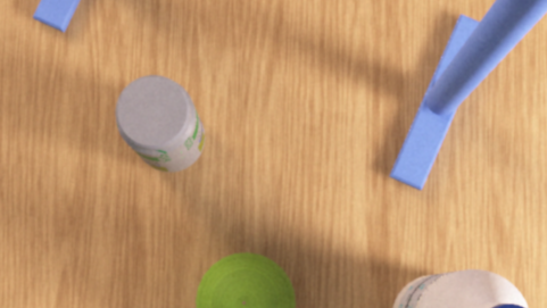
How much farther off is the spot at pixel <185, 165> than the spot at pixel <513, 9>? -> 309 mm.
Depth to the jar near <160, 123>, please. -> 795 mm.
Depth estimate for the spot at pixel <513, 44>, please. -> 671 mm.
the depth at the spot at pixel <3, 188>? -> 930 mm.
